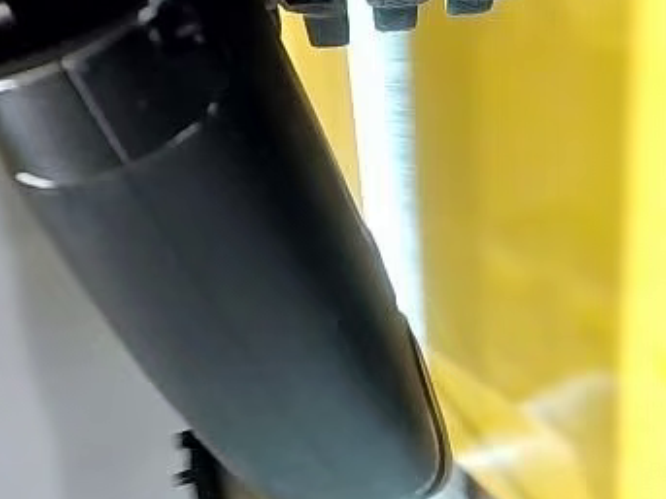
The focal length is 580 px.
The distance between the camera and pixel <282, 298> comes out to 0.075 metres.
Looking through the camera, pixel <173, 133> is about 0.059 metres away.
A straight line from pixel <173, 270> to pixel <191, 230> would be 0.006 metres long.
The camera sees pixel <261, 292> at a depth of 0.073 metres.
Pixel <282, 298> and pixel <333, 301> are 0.008 metres apart.
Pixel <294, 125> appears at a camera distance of 0.068 metres.
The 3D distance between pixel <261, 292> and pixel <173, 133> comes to 0.024 metres.
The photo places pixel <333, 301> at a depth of 0.080 metres.
